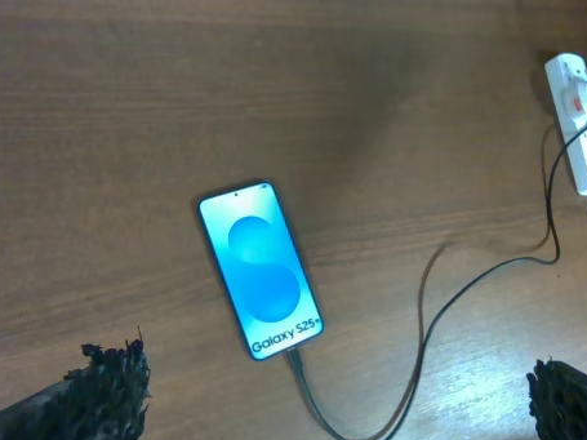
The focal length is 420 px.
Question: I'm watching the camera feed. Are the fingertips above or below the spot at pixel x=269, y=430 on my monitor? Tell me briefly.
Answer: In the image, the fingertips are above the spot at pixel x=269, y=430.

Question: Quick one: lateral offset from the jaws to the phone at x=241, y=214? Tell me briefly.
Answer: For the phone at x=241, y=214: 3.9 in to the left.

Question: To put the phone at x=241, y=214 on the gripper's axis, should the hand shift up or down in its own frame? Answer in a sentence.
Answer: In the tool frame, the vertical direction toward the phone at x=241, y=214 is down.

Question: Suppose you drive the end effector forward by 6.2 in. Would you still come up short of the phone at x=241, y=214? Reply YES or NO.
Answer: YES

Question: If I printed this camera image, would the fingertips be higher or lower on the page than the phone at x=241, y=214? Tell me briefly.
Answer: In the camera image, the fingertips appear lower than the phone at x=241, y=214.

